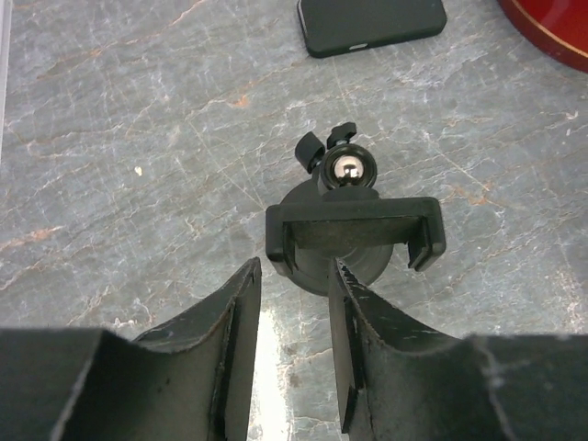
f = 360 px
Q: Please estimate the fingertips' distance from the phone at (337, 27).
A: 322 mm
